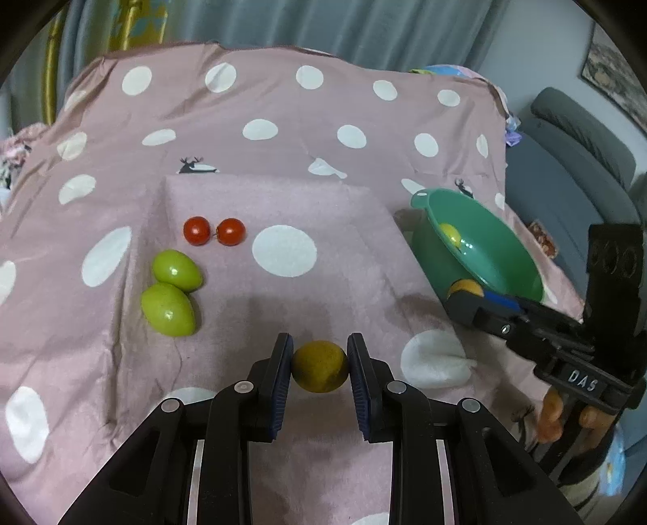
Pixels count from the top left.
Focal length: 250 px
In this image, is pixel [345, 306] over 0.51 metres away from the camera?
no
